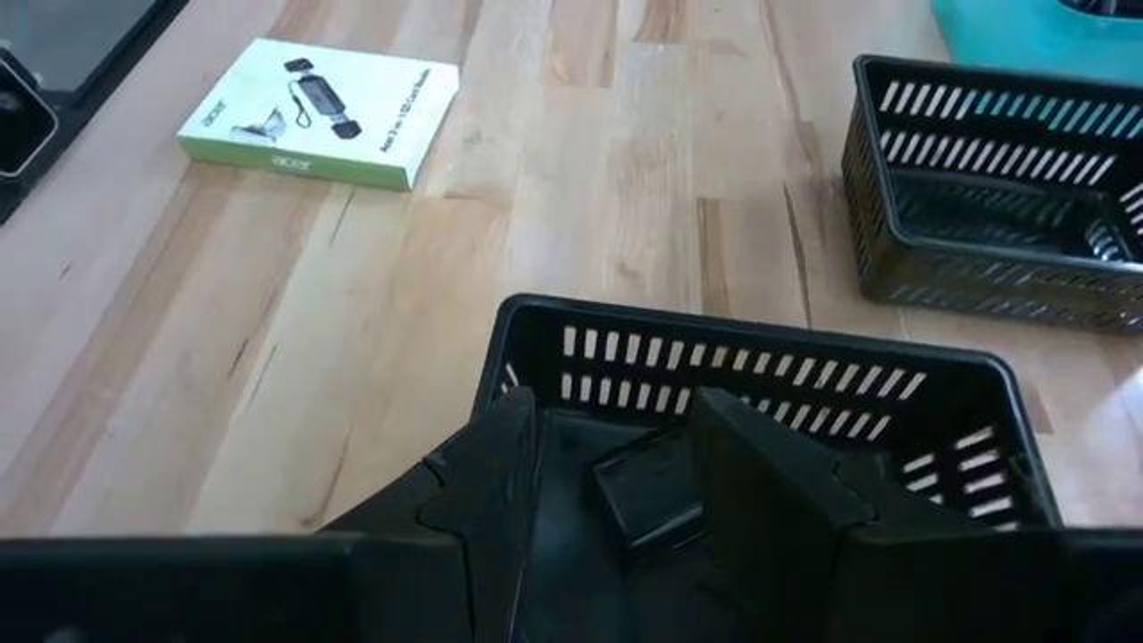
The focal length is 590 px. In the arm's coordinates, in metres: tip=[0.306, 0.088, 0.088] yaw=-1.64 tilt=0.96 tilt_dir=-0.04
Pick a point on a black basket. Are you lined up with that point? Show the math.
Black basket: pixel (993, 184)
Going straight down, the gripper lands at: (616, 528)
Error right in the image ≈ 0.192 m
Error up in the image ≈ 0.170 m
Image right, in the arm's axes = (cos(yaw), sin(yaw)) = (cos(-1.64), sin(-1.64)) = (-0.069, -0.998)
Image up, in the arm's axes = (-sin(yaw), cos(yaw)) = (0.998, -0.069)
Move = error right × image right + error up × image up = 0.192 × (-0.069, -0.998) + 0.170 × (0.998, -0.069) = (0.156, -0.203) m
Goal = tip + move = (0.306, 0.088) + (0.156, -0.203) = (0.462, -0.115) m
Distance to move = √(0.156² + (-0.203)²) = 0.256 m
Lined up (within 0.02 m)? 0.256 ≥ 0.02, so no
